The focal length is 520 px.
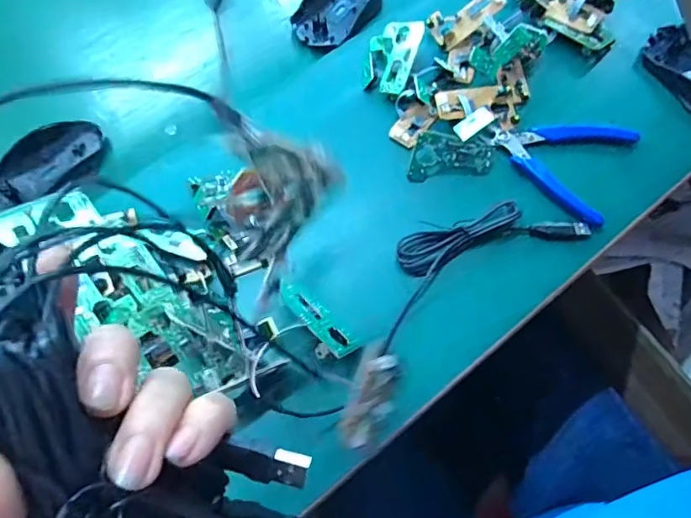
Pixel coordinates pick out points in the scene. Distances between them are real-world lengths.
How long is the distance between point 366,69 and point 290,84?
7.2 cm

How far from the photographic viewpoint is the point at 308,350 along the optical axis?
1.258 ft

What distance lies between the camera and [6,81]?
631 mm

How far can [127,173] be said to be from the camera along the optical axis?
0.456 m

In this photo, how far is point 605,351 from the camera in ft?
2.145

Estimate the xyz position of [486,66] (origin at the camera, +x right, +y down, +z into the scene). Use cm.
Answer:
(12.2, -16.7, 45.1)

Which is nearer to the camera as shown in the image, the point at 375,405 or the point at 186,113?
the point at 375,405

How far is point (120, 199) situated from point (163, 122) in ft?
0.289

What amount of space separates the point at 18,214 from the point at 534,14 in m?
0.477

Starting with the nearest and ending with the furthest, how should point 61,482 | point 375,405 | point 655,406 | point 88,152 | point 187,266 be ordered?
point 61,482, point 375,405, point 187,266, point 88,152, point 655,406

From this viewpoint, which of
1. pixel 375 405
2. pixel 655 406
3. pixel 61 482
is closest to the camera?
pixel 61 482

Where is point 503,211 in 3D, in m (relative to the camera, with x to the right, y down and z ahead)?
(0.127, -0.038, 0.423)

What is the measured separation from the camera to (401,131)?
0.454 metres

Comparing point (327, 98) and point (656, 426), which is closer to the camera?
point (327, 98)

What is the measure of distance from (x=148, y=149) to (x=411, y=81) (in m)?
0.242

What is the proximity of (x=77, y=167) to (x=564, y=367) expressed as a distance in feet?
1.872

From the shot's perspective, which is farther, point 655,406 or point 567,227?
point 655,406

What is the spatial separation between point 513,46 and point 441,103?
84 millimetres

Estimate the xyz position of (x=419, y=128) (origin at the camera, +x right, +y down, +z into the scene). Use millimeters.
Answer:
(65, -114, 458)

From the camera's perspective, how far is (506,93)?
0.449m

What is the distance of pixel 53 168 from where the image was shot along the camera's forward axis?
18.10 inches

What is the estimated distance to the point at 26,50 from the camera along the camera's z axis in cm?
63.5

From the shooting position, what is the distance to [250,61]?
0.506 metres
